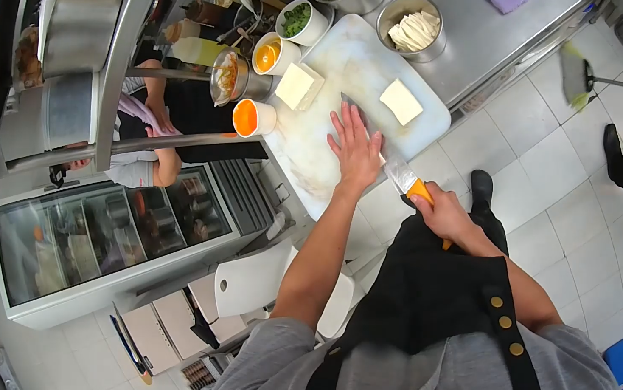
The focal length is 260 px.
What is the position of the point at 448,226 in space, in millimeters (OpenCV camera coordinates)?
(224, 53, 389)

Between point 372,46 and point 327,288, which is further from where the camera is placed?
point 372,46

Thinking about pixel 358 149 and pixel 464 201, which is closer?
pixel 358 149

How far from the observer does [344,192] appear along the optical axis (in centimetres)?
48.4

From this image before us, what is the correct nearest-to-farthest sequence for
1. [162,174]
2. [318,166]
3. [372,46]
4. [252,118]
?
1. [372,46]
2. [318,166]
3. [252,118]
4. [162,174]

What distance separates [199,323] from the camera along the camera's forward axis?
1.110 meters

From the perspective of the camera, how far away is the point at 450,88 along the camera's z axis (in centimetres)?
42.9

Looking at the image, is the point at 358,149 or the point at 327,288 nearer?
the point at 327,288

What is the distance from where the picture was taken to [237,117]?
64.1cm

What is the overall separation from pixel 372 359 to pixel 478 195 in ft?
3.516

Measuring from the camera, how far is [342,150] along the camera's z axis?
525mm

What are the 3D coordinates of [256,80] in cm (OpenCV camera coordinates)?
(-15.2, -30.0, 64.4)

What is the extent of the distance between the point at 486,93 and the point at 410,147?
2.398 ft

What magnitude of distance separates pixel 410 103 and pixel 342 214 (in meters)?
0.236

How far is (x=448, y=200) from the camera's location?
0.397 m

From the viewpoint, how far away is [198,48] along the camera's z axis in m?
0.573

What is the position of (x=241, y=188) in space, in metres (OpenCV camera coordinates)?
(-0.444, -0.042, 1.629)

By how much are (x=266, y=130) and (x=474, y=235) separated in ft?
1.775

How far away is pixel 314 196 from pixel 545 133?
114.5cm

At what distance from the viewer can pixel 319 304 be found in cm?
38.4

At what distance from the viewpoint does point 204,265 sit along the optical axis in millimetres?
1802

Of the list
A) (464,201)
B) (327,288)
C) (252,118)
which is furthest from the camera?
(464,201)

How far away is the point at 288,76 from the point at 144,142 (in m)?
0.478
